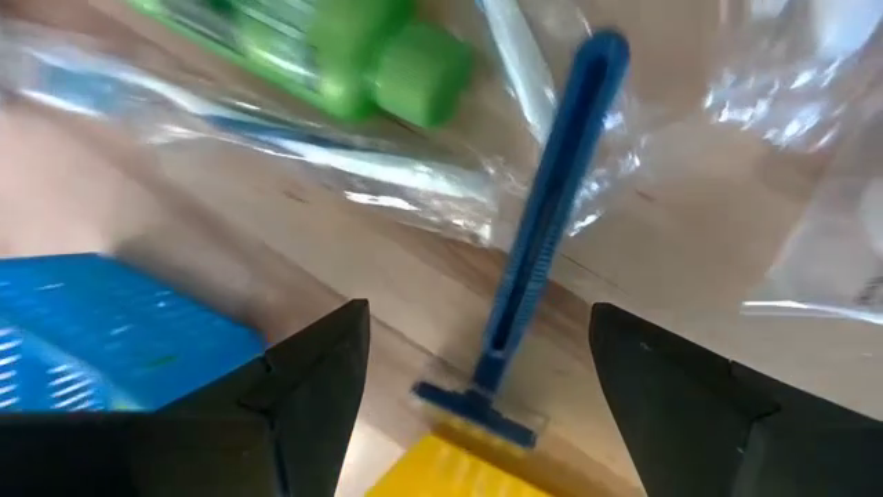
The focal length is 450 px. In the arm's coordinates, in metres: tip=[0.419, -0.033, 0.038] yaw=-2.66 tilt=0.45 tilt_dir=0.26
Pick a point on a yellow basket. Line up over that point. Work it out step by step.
Yellow basket: pixel (436, 471)
Spot straight below the gripper: (509, 305)
Error right in the image: about -0.020 m
Error up in the image: about -0.058 m
Image right, in the arm's axes = (cos(yaw), sin(yaw)) = (cos(-2.66), sin(-2.66)) = (-0.886, -0.463)
Image up, in the arm's axes = (-sin(yaw), cos(yaw)) = (0.463, -0.886)
Move = error right * image right + error up * image up = -0.020 * (-0.886, -0.463) + (-0.058) * (0.463, -0.886) = (-0.009, 0.061) m
New position = tip + move = (0.419, -0.033) + (-0.009, 0.061) = (0.410, 0.028) m
Distance to move = sqrt((-0.009)^2 + 0.061^2) = 0.062 m
Lined up to begin with (within 0.02 m)? 0.062 >= 0.02, so no
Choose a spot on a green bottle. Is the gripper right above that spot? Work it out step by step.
Green bottle: pixel (366, 61)
Spot straight below the gripper: (509, 305)
Error right in the image: about -0.028 m
Error up in the image: about 0.062 m
Image right, in the arm's axes = (cos(yaw), sin(yaw)) = (cos(-2.66), sin(-2.66)) = (-0.886, -0.463)
Image up, in the arm's axes = (-sin(yaw), cos(yaw)) = (0.463, -0.886)
Move = error right * image right + error up * image up = -0.028 * (-0.886, -0.463) + 0.062 * (0.463, -0.886) = (0.054, -0.042) m
New position = tip + move = (0.419, -0.033) + (0.054, -0.042) = (0.473, -0.075) m
Distance to move = sqrt(0.054^2 + (-0.042)^2) = 0.068 m
Lined up (within 0.02 m)? 0.068 >= 0.02, so no
